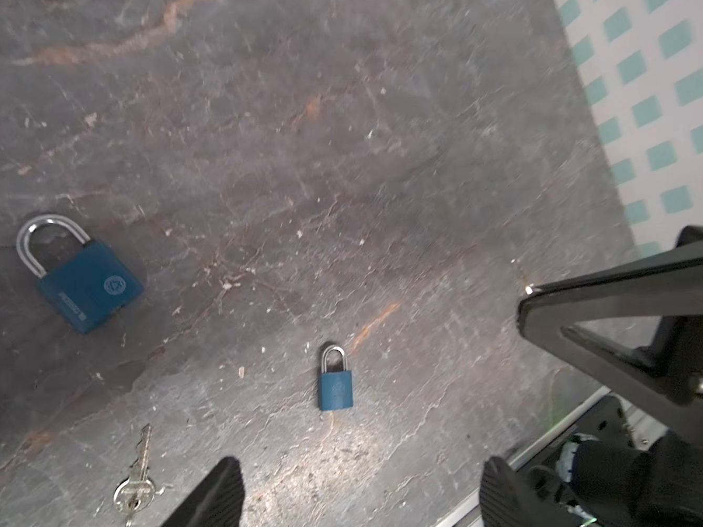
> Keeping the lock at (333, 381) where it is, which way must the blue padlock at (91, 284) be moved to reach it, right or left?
right
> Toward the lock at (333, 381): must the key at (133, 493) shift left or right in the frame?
right
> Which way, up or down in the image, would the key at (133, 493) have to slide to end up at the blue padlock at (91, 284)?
up
